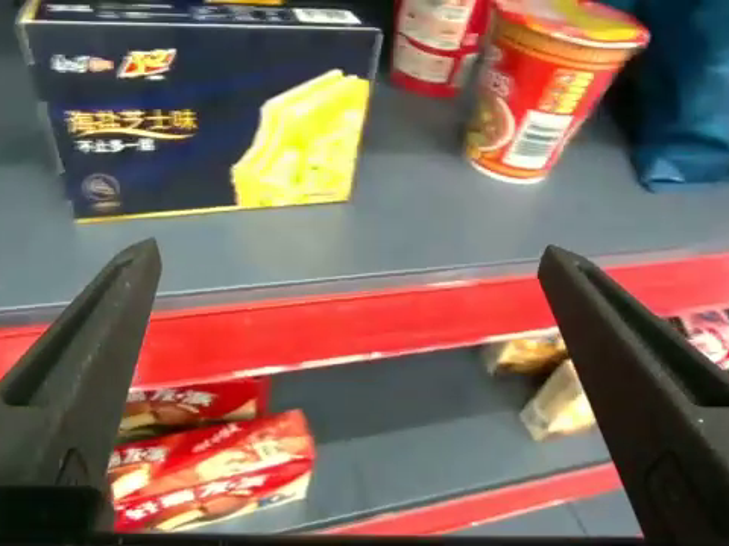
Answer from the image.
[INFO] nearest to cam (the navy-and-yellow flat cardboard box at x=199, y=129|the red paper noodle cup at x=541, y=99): the navy-and-yellow flat cardboard box
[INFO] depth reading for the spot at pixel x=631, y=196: 39.6 cm
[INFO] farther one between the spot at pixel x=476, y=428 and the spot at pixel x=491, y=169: the spot at pixel x=476, y=428
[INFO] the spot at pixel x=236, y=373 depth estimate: 25.9 cm
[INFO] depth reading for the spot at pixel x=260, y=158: 28.6 cm
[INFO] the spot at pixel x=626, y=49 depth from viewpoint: 30.9 cm
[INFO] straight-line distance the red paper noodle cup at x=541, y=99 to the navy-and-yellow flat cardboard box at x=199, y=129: 21.7 cm
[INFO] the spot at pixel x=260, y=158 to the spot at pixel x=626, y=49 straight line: 22.7 cm
